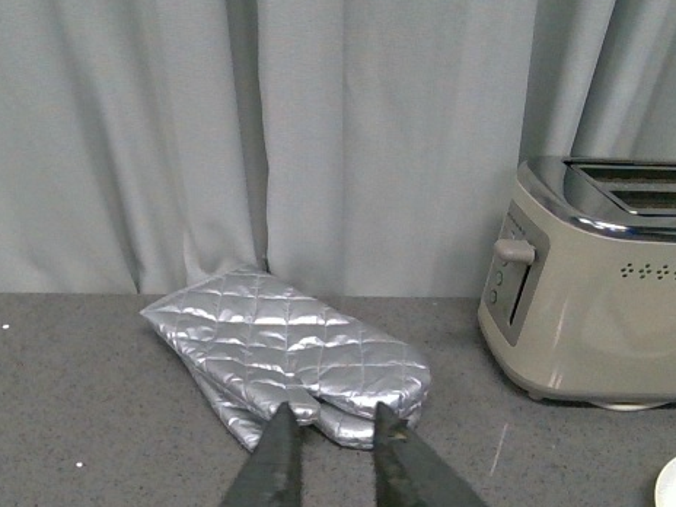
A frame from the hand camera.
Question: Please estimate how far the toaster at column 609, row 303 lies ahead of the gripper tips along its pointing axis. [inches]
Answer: 12.7 in forward.

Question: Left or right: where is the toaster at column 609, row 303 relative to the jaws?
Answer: Should be right.

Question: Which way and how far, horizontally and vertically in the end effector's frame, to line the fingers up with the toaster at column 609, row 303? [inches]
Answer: Shift 10.3 in right and 6.2 in down.

